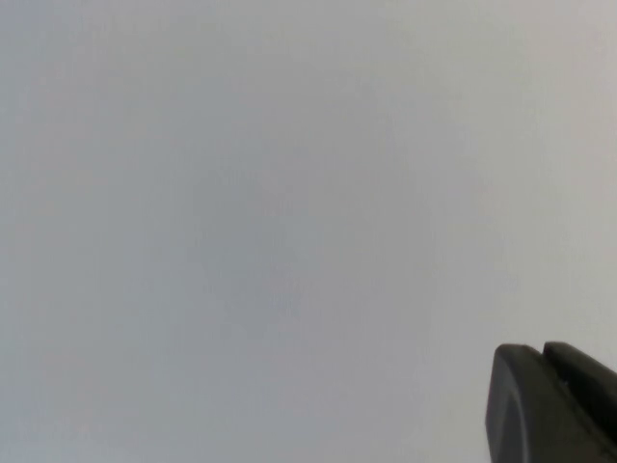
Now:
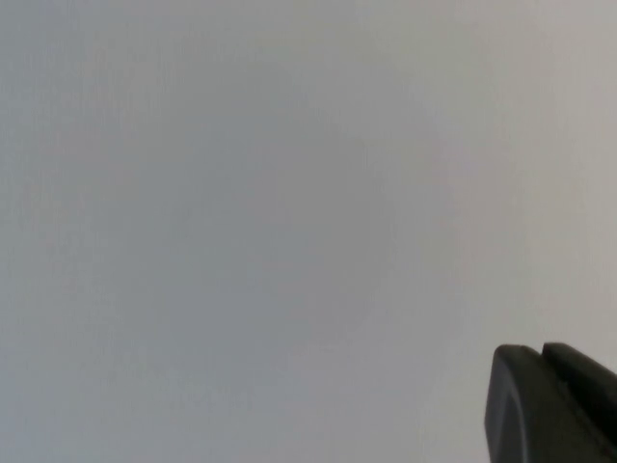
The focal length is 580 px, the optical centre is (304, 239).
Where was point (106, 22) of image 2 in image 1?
out of view
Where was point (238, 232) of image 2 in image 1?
[231, 29]
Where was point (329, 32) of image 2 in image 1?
out of view
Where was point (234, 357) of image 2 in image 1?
[232, 172]
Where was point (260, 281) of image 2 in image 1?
[258, 86]
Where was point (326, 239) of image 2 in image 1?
[330, 36]
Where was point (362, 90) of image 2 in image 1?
out of view
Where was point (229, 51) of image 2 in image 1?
out of view
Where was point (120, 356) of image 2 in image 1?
[109, 172]
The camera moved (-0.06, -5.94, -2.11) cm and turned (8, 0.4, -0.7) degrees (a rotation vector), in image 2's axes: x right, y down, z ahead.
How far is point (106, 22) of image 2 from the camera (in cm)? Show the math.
Match in image 1: out of view, so can't triangulate
Depth ≈ 31.1 cm
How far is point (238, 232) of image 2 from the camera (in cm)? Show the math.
Match in image 1: (231, 29)
Lens distortion: small
With the camera's turn undone = (231, 29) rotated by (-8, -0.4, 0.7) degrees = (232, 116)
Parallax in y = 116 - 232 = -116 px
Pixels from centre = 116 - 239 = -123 px
Depth = (focal length · move down - pixels from centre · move ahead) / parallax = (580 · (-5.94) - (-123) · (-2.11)) / (-116) = (-3445.2 - 259.53) / (-116) = -3704.73 / (-116) = 31.9 cm
